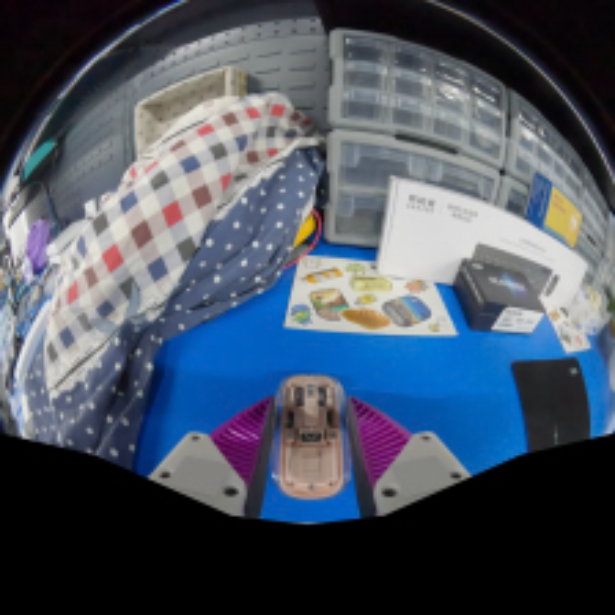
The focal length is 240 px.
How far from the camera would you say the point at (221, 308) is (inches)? 10.5
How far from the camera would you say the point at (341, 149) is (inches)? 11.1
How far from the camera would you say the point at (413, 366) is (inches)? 9.0
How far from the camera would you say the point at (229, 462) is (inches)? 3.1
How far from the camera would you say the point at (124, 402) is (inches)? 6.3
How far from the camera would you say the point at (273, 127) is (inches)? 11.3
